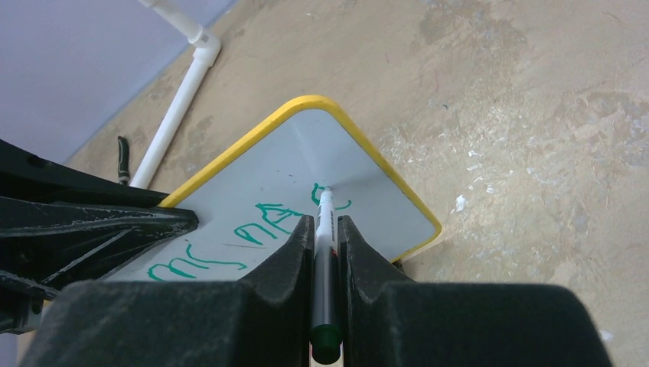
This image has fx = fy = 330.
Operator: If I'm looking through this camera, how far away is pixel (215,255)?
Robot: 24.3 centimetres, roughly.
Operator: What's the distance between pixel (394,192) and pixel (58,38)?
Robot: Roughly 65.6 centimetres.
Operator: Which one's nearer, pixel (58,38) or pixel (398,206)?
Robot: That would be pixel (398,206).
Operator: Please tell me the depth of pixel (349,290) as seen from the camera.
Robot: About 8.9 centimetres.
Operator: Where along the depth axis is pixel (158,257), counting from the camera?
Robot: Roughly 22.6 centimetres.
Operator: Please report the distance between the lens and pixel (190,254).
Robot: Maybe 23.5 centimetres.
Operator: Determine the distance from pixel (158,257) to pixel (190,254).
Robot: Looks like 2.0 centimetres.
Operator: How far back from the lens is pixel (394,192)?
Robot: Estimated at 23.5 centimetres.
